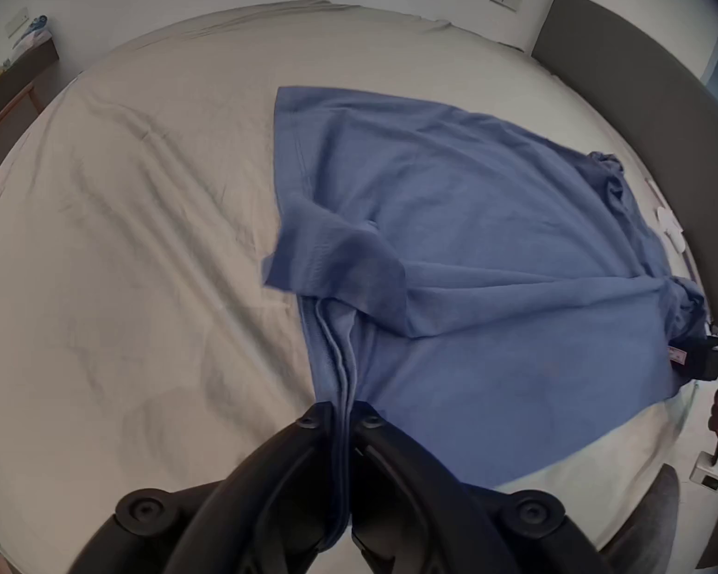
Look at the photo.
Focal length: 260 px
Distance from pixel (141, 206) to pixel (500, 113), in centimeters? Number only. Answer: 45.0
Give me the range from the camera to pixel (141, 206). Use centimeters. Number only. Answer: 15.3
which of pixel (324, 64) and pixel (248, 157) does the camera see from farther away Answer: pixel (324, 64)
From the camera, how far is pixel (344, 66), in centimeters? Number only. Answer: 28.3
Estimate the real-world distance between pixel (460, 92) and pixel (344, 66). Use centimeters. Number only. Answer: 17.2
